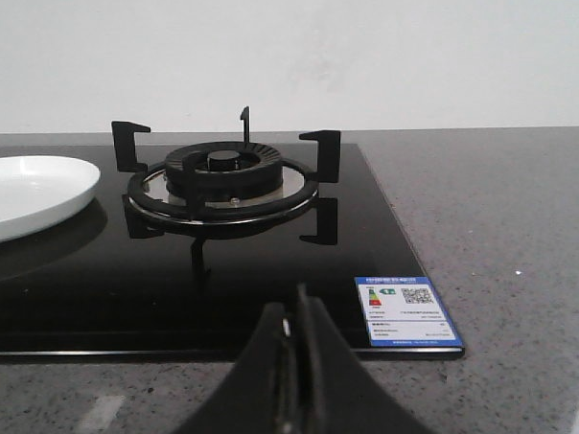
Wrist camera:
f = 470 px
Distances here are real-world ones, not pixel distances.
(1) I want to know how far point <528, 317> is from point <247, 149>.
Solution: 0.302 metres
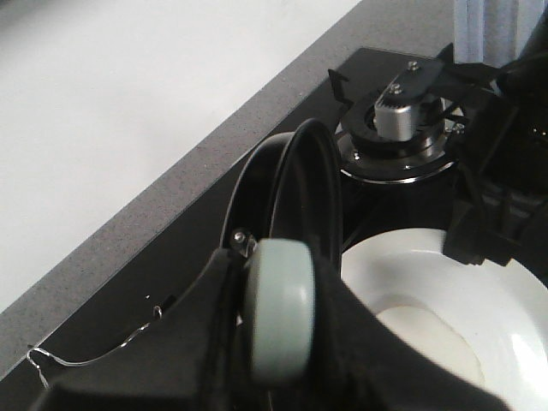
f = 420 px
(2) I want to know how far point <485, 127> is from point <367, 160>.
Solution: 0.251 metres
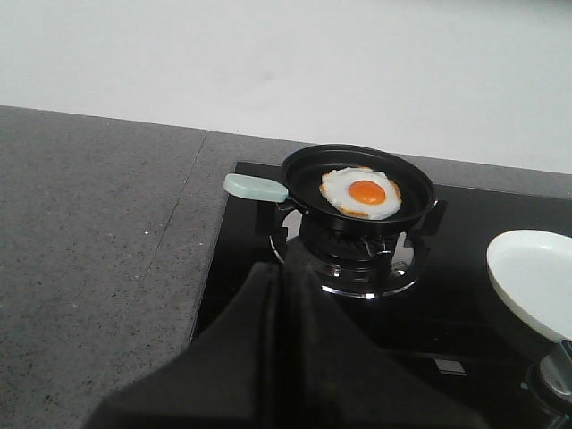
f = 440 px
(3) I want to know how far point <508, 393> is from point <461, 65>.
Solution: 0.475 metres
